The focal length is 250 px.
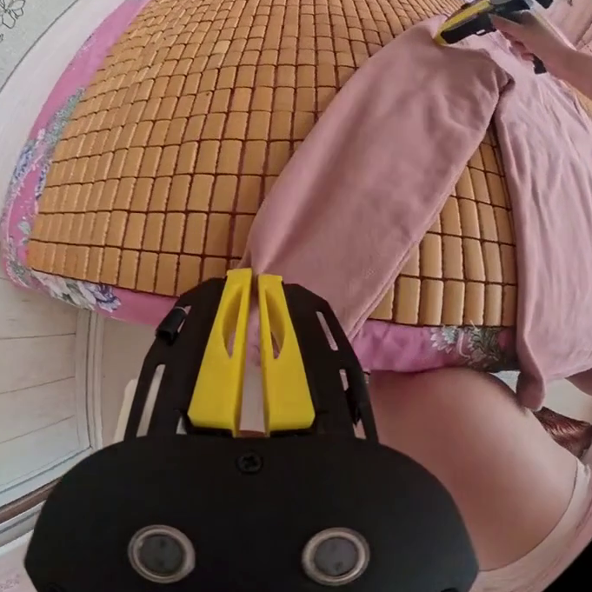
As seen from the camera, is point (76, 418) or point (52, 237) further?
point (76, 418)

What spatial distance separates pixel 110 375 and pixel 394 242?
1.180 m

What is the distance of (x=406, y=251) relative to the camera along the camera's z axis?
23.0 cm

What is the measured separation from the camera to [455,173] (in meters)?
0.232

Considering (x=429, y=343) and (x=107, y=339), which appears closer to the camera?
(x=429, y=343)

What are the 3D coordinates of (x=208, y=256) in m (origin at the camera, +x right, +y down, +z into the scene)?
(-0.089, -0.040, 0.237)

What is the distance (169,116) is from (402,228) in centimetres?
32.1

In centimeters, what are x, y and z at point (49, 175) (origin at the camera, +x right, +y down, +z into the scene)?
(-40.1, -19.1, 23.5)

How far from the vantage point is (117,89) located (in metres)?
0.241

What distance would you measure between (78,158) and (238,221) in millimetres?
293

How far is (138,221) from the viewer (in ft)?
0.773

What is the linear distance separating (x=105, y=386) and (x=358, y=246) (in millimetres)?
1207

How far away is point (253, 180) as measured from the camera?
0.238 meters

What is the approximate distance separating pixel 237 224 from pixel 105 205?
0.183 meters

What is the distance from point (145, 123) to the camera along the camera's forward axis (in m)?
0.236

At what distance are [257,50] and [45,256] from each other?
44.8cm

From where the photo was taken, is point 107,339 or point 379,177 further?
point 107,339

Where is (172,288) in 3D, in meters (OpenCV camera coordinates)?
(-0.129, -0.006, 0.236)

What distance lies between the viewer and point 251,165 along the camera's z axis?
239mm

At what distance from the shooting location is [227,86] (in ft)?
0.785

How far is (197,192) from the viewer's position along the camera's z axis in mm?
237
